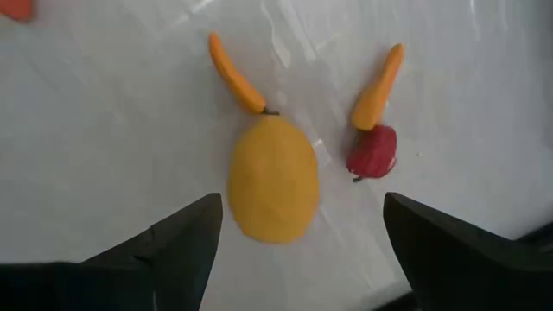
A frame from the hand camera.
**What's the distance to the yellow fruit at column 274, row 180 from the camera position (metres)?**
Approximately 0.146 metres.

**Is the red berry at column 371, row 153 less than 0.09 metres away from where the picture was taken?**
Nope.

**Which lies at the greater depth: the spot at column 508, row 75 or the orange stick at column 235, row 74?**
The spot at column 508, row 75.

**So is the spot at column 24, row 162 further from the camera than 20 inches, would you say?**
Nope.

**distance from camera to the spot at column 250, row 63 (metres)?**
Approximately 0.167 metres.

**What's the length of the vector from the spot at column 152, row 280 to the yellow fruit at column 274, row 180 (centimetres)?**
Approximately 9.2 centimetres.

